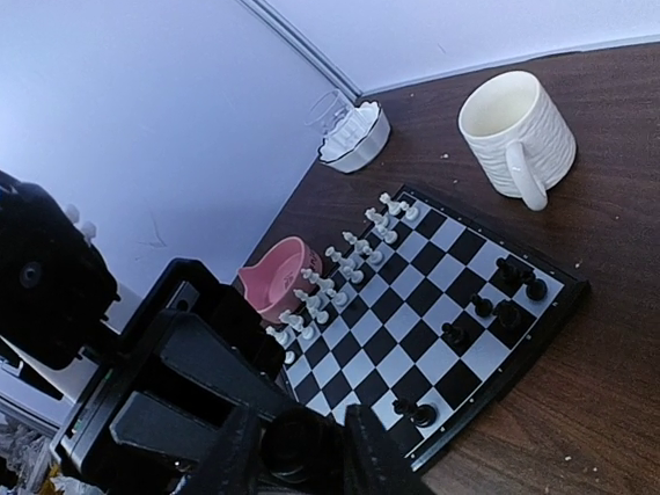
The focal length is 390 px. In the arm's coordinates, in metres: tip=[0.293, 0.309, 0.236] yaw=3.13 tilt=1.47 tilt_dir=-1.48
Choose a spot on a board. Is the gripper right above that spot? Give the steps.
Board: pixel (405, 310)
Where the gripper would land: (301, 423)
Error right in the image ≈ -0.053 m (measured parallel to the ground, though from here the point appears right of the landing spot)
Error up in the image ≈ 0.208 m
Image right, in the arm's axes = (cos(yaw), sin(yaw)) = (cos(3.13), sin(3.13)) = (-1.000, 0.012)
Image up, in the arm's axes = (-sin(yaw), cos(yaw)) = (-0.012, -1.000)
Move = error right × image right + error up × image up = -0.053 × (-1.000, 0.012) + 0.208 × (-0.012, -1.000) = (0.051, -0.209) m
Goal = tip + move = (0.293, 0.309) + (0.051, -0.209) = (0.344, 0.100) m
Distance to move = √(0.051² + (-0.209)²) = 0.215 m
Lined up (within 0.02 m)? 0.215 ≥ 0.02, so no
